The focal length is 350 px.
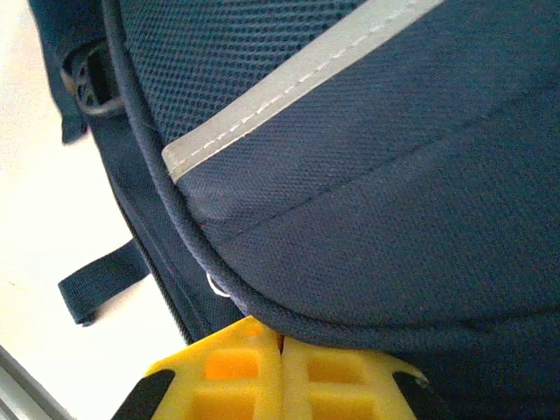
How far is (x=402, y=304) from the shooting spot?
72 millimetres

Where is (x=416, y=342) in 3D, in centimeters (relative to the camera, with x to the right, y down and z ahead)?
(2.8, 2.7, 7.0)

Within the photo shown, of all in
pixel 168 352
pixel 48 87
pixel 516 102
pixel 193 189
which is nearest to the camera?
pixel 516 102

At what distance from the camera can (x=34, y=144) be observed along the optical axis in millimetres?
262

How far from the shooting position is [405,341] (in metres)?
0.07

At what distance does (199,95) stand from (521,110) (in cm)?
6.7

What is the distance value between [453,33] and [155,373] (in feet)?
0.27

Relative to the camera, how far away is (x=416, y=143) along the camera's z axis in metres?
0.07

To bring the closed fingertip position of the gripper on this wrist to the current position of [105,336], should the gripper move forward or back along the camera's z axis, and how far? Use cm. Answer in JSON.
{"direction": "forward", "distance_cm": 12.5}

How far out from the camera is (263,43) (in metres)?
0.07

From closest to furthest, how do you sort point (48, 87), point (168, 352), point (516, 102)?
point (516, 102)
point (168, 352)
point (48, 87)

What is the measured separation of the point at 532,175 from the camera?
0.06 m

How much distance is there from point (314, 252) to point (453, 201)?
0.099 feet

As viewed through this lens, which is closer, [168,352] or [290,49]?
[290,49]

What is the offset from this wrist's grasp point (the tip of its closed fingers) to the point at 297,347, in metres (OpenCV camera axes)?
(0.003, -0.005, -0.022)

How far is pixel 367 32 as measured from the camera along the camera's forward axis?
65 millimetres

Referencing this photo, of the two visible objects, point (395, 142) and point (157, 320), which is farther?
point (157, 320)

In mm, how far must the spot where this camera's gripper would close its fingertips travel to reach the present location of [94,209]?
184

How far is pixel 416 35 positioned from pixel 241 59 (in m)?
0.04

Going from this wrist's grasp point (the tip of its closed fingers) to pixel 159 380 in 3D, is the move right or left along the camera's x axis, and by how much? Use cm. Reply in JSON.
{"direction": "left", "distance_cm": 2.2}

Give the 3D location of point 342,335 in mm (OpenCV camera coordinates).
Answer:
(13, 26, 72)

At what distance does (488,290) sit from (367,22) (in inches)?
2.26

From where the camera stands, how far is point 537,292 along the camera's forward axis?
0.07m

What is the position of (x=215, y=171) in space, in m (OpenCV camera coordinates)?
(-0.015, -0.009, 0.082)

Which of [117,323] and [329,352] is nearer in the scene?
[329,352]

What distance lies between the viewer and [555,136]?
0.197ft
